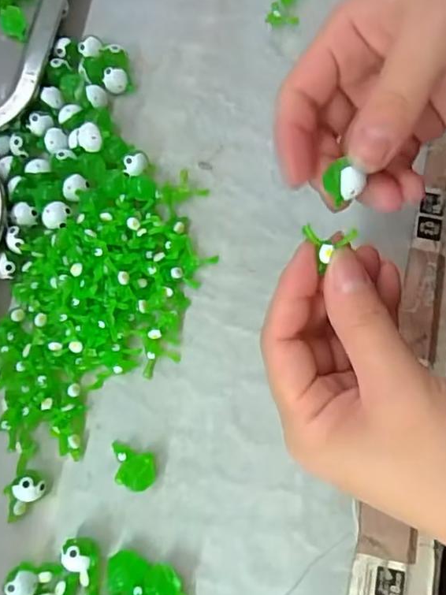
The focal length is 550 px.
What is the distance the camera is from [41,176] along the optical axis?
29.3cm

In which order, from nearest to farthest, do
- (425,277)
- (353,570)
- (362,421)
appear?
(362,421)
(353,570)
(425,277)

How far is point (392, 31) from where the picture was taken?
195mm

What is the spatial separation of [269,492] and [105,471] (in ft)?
0.26

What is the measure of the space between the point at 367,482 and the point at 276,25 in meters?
0.27

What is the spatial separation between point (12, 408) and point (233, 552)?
126mm

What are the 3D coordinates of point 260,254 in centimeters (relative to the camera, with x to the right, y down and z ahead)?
(2.0, -2.3, 29.6)

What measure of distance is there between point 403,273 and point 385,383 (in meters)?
0.13

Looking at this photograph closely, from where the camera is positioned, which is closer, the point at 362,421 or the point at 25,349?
the point at 362,421

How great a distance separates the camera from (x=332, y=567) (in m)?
0.26

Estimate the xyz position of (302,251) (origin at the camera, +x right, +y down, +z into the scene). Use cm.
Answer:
(2.9, -1.7, 19.8)

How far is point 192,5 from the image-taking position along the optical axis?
13.06 inches

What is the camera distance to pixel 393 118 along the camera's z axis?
0.621 feet

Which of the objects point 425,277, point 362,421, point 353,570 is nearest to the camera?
point 362,421

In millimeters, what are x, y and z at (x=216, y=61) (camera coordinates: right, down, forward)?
(-4, -141, 324)

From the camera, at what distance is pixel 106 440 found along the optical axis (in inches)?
10.75

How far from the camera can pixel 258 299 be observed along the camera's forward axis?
0.29 meters

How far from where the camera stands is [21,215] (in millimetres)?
287

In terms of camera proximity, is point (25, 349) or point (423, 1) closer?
point (423, 1)

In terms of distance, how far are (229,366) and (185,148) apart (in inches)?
4.95

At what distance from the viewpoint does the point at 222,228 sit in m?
0.30

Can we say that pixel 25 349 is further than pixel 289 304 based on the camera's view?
Yes

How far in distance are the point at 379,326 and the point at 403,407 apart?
27 mm
